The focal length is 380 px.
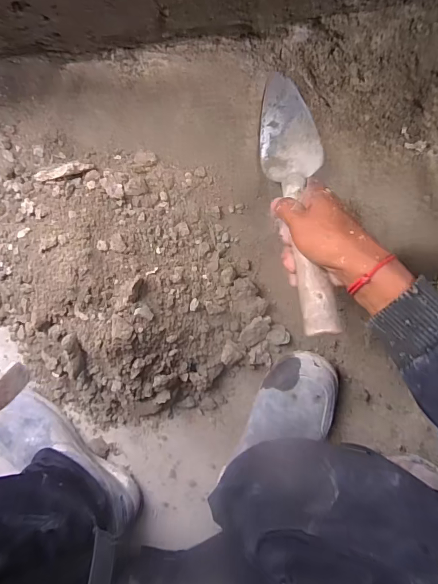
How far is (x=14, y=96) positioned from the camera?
0.460 metres

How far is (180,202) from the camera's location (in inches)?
19.55

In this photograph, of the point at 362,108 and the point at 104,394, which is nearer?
the point at 362,108

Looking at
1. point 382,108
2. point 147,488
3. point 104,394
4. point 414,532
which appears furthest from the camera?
point 147,488

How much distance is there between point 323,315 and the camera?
1.256 ft

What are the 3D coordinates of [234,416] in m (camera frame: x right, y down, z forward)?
(0.019, 0.174, 0.588)

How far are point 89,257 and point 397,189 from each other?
0.401 metres

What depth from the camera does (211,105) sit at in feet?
1.556

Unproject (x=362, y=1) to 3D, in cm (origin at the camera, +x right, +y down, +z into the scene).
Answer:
(14.7, -29.8, 36.5)

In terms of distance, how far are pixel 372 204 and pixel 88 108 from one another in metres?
0.403

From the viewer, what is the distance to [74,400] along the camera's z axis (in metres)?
0.577

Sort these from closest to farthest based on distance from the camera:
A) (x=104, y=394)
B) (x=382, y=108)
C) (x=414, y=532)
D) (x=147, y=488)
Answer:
(x=414, y=532) < (x=382, y=108) < (x=104, y=394) < (x=147, y=488)

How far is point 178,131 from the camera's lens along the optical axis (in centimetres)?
48.2

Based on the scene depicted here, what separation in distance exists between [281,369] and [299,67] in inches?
15.37

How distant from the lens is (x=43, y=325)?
0.473 m

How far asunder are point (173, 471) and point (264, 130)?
20.15 inches

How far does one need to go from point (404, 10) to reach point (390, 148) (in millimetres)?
155

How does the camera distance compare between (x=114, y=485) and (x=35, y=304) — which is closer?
(x=35, y=304)

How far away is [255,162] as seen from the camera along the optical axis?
1.614 ft

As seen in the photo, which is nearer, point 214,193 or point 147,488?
point 214,193

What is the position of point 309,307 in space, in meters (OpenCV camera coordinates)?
(0.088, 0.012, 0.391)

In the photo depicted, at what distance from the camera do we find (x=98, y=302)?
17.00 inches

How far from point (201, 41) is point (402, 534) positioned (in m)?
0.501
